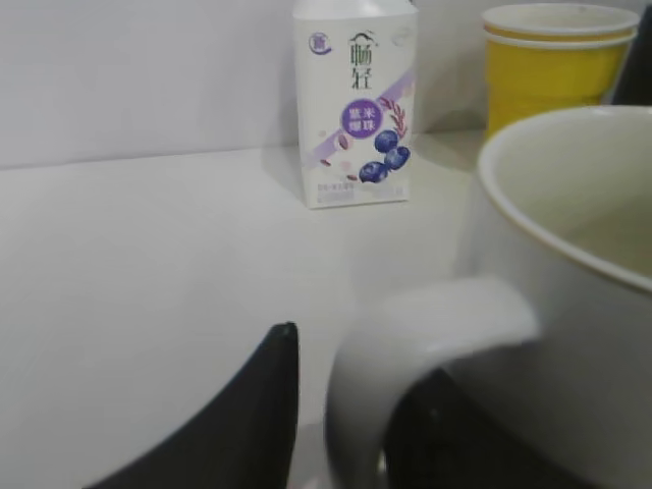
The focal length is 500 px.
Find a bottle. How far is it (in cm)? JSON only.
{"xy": [354, 45], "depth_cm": 22.1}
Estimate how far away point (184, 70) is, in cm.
30.8
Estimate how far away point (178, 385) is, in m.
0.16
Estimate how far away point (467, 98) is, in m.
0.35
